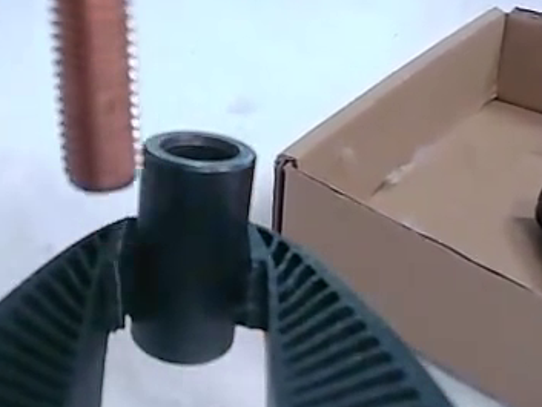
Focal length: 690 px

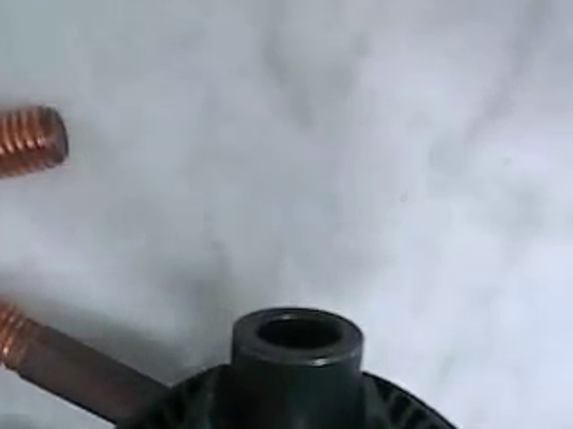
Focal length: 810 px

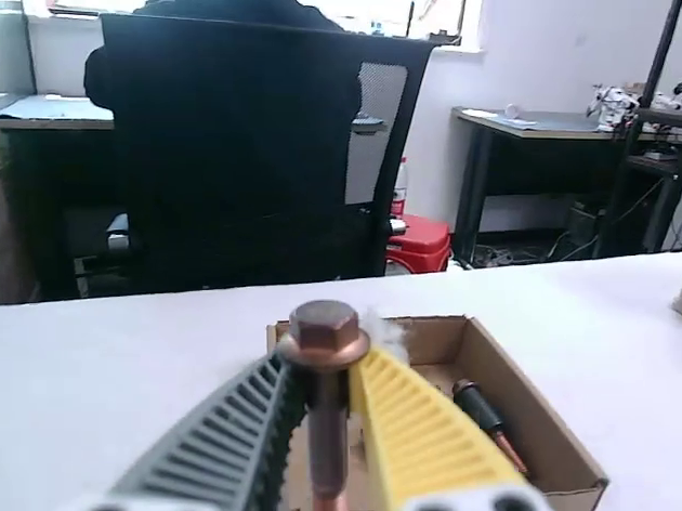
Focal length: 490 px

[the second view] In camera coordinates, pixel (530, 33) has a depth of 0.123 m.
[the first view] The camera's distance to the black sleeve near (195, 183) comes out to 0.112 m.
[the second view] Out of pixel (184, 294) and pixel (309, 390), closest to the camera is pixel (309, 390).
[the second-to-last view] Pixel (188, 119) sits 0.130 m from the camera.
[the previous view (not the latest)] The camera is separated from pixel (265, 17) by 0.125 m.
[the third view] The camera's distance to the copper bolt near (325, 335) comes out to 0.110 m.
